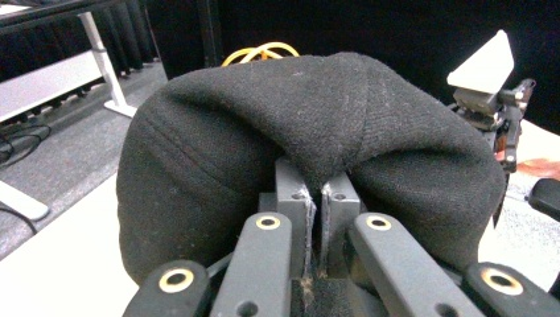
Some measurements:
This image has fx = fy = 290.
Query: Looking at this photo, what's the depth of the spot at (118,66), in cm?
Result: 214.1
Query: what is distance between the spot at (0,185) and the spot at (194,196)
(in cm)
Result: 173.8
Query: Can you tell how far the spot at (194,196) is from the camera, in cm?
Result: 9.8
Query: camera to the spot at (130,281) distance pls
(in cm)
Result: 36.5
